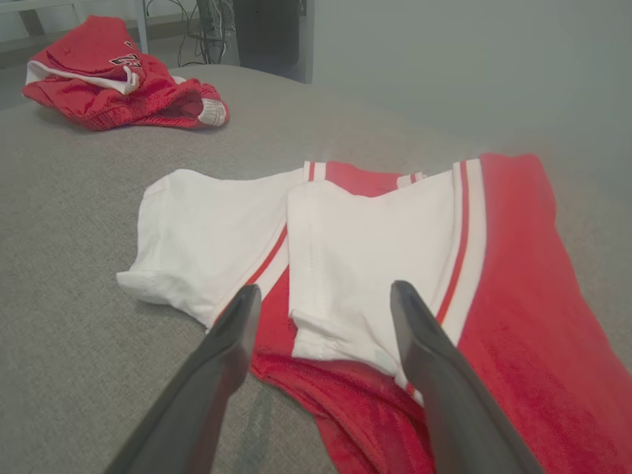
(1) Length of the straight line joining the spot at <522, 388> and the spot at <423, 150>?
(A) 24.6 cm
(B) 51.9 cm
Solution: A
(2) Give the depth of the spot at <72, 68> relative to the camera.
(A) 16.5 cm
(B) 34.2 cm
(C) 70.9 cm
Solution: B
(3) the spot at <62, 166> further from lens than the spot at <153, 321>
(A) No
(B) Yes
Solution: B
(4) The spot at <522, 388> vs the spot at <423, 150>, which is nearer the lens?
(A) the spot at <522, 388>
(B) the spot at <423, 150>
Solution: A
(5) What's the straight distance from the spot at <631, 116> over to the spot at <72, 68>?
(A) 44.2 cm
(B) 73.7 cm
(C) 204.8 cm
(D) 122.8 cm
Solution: B
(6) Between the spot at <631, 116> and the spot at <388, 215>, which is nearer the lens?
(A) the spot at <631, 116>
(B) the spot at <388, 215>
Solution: B
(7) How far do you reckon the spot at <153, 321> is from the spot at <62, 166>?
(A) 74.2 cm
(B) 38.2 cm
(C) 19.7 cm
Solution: C
